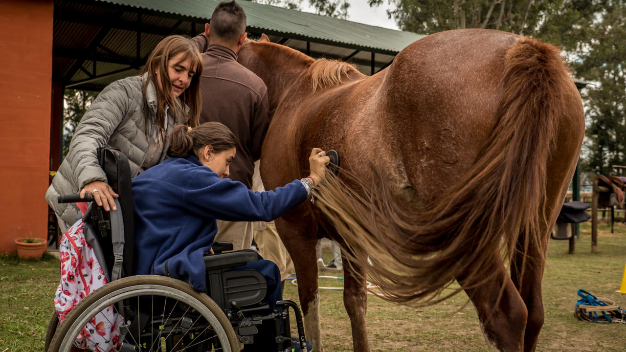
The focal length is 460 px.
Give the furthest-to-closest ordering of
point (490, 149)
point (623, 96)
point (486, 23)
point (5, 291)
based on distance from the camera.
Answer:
1. point (623, 96)
2. point (486, 23)
3. point (5, 291)
4. point (490, 149)

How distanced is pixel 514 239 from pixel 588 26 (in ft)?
87.5

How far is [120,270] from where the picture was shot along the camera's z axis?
5.57 feet

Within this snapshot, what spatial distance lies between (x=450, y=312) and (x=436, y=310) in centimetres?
13

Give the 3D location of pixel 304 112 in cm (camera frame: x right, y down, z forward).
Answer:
(-5, -37, 271)

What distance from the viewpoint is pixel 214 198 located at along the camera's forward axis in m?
1.78

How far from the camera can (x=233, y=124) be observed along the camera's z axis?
2820mm

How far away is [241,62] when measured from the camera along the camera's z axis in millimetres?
3553

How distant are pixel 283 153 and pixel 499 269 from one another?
1.46 meters

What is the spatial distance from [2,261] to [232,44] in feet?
15.2

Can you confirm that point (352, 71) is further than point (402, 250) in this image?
Yes

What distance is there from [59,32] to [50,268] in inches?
238

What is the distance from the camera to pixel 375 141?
6.57ft

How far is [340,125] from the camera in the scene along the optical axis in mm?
2248

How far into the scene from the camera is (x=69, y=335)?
157 cm

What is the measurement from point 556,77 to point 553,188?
0.48m

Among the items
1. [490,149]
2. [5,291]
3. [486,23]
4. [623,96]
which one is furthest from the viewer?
[623,96]

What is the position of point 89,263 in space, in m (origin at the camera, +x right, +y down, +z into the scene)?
(-0.86, 0.33, 1.77)

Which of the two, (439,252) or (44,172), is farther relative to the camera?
(44,172)

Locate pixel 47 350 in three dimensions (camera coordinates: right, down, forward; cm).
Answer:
(-106, 70, 184)

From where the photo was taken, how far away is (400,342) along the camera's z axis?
10.5 feet

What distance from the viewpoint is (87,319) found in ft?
5.21
